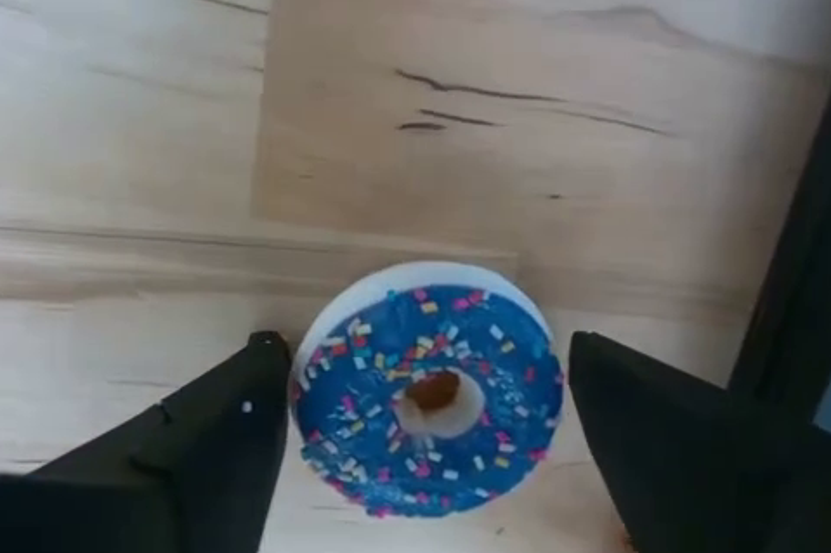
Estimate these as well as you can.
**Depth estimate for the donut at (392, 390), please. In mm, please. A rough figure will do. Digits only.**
94

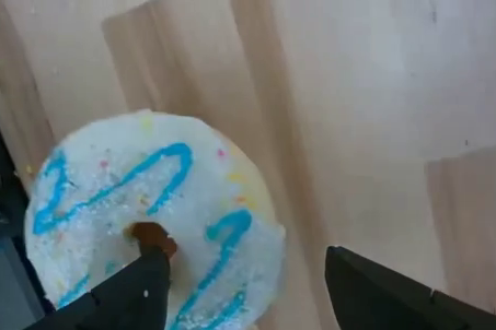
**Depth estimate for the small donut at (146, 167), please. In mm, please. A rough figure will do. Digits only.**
95

